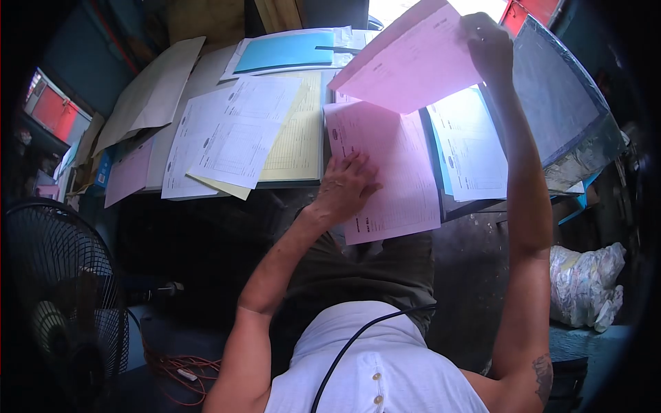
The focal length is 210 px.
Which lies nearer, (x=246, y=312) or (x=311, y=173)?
(x=246, y=312)

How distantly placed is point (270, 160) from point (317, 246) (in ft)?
1.034

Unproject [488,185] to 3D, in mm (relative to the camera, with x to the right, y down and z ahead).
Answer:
(392, -52, 412)

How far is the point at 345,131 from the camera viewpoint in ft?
1.546

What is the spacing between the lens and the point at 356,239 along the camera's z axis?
0.422 m

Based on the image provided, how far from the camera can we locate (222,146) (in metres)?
0.472

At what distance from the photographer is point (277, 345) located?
0.431m

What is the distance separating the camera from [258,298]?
324 mm

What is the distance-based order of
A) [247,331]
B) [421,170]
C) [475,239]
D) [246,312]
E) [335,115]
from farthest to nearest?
[475,239] → [335,115] → [421,170] → [246,312] → [247,331]

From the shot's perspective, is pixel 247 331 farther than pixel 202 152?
No

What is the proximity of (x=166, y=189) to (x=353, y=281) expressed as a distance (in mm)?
573

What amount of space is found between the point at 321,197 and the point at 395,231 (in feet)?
0.553

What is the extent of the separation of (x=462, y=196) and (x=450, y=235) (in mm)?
836

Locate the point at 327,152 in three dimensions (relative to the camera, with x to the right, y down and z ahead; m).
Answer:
(-0.005, -0.124, 0.474)

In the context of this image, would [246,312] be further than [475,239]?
No

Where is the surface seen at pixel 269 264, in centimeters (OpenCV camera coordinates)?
(-10.4, 10.1, 34.4)

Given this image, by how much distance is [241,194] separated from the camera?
43.7 centimetres

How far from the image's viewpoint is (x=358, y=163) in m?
0.402

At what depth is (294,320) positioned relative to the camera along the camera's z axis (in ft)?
1.572

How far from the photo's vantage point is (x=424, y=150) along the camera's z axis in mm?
445

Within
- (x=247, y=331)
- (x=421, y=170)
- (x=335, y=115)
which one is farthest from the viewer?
(x=335, y=115)

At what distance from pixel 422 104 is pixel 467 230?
3.375 feet

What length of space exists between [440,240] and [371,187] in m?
0.938
